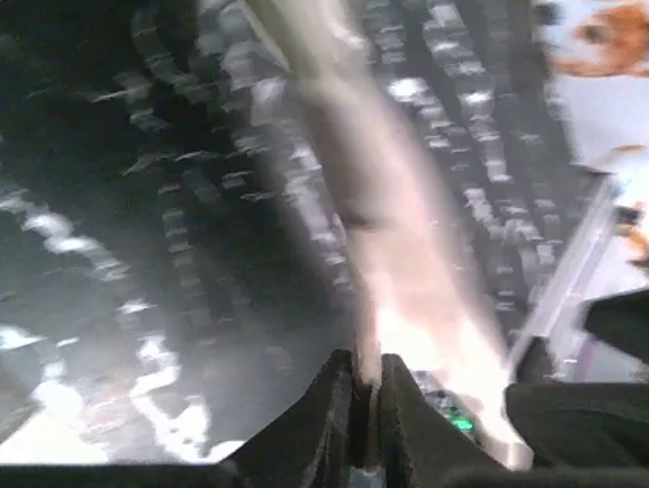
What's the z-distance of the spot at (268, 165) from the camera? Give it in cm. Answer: approx. 29.2cm
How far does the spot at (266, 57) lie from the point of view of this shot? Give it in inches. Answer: approx. 11.3in
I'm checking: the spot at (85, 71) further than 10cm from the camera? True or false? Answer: true
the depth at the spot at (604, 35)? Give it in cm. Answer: approx. 51.9cm
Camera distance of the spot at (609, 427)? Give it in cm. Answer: approx. 14.4cm
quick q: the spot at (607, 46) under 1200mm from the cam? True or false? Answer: true
